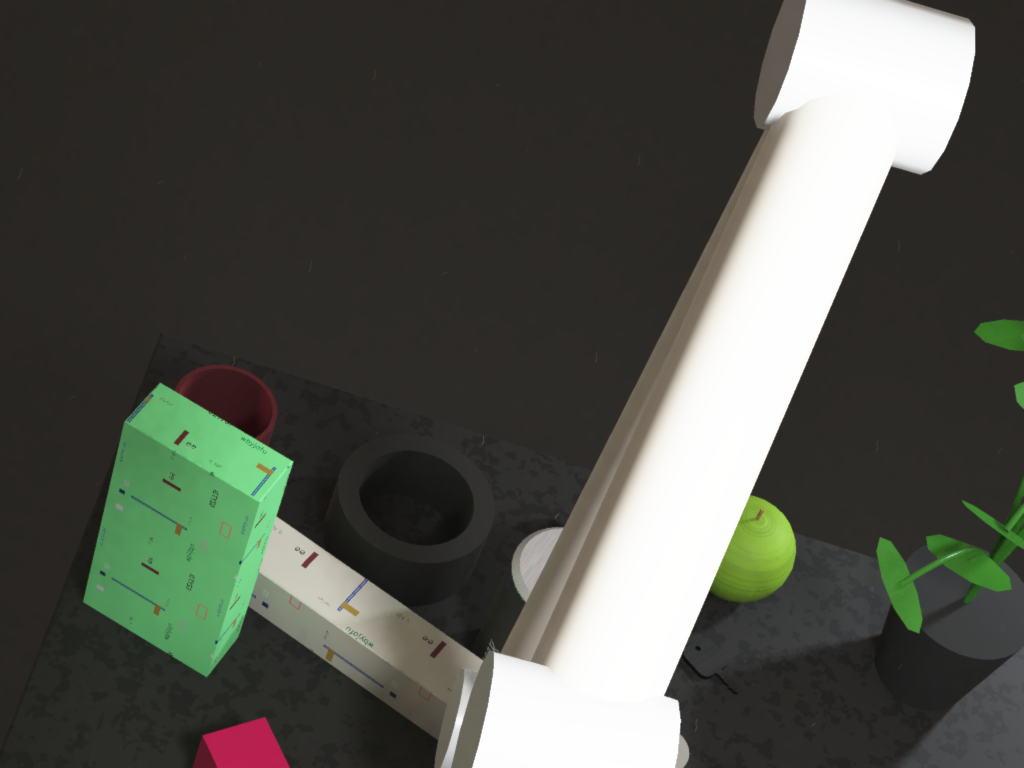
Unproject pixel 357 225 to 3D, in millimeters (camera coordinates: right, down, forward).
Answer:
(-185, -190, 3042)

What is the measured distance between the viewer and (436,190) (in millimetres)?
3115

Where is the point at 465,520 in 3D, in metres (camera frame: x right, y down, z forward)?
(-0.030, 0.089, 1.656)

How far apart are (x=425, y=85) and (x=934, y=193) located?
69.1 centimetres

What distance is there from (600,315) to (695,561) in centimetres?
217.0

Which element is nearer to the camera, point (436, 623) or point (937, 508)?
point (436, 623)

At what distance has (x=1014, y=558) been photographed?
297.2 cm

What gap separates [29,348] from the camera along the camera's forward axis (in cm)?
279.3

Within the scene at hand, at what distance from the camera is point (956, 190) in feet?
11.05

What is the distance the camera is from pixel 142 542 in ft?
4.93

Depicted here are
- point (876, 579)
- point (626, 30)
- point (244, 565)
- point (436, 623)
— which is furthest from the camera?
point (626, 30)

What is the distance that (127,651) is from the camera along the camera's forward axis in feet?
5.11

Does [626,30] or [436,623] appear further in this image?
[626,30]

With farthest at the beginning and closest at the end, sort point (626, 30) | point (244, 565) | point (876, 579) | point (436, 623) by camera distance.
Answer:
point (626, 30), point (876, 579), point (436, 623), point (244, 565)

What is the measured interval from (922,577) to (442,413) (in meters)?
1.29

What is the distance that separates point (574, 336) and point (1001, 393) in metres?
0.55

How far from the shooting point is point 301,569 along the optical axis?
62.25 inches

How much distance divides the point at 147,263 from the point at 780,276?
2.07 metres

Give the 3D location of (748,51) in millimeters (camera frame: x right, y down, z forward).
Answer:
(321, -451, 3441)

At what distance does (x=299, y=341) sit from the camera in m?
2.90

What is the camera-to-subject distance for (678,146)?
10.764 feet

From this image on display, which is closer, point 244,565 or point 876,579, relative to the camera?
point 244,565

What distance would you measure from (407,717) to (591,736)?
734 mm
